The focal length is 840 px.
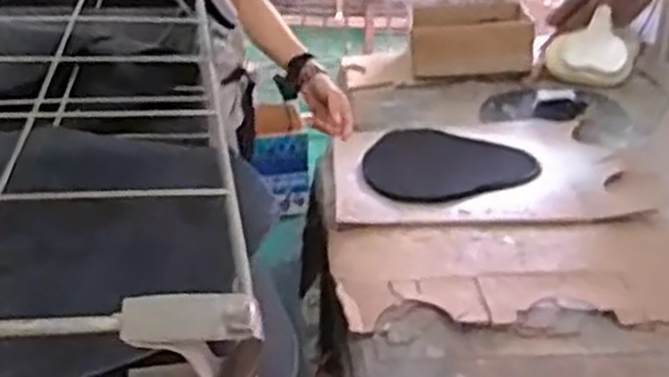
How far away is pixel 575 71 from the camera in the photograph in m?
2.283

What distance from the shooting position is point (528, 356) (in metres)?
1.294

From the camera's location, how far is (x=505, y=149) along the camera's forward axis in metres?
1.919

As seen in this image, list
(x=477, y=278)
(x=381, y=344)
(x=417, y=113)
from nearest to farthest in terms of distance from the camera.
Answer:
(x=381, y=344), (x=477, y=278), (x=417, y=113)

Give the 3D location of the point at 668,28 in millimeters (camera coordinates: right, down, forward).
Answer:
(906, -435, 2322)

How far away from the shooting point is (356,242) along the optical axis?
5.139ft

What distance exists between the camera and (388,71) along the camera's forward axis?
242.2cm

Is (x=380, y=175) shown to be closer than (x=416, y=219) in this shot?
No

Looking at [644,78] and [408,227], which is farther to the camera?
[644,78]

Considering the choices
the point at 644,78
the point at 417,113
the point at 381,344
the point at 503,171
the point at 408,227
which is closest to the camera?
the point at 381,344

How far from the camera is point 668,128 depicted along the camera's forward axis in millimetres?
1869

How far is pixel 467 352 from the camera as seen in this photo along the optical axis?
1311 mm

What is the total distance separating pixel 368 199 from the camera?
172.0 cm

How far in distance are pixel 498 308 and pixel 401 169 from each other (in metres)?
0.573

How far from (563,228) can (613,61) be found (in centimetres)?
81.0

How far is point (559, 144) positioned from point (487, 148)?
16.1 cm

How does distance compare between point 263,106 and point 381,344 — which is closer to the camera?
point 381,344

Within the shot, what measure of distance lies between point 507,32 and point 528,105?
9.65 inches

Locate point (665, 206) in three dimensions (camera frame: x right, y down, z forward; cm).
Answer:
(63.9, 3.4, 165.8)

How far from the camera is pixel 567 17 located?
2.421m

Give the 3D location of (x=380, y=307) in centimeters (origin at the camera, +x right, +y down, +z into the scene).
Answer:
(7.5, 19.5, 138.7)

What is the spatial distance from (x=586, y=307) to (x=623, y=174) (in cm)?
54.2

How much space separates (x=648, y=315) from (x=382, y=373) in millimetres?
450
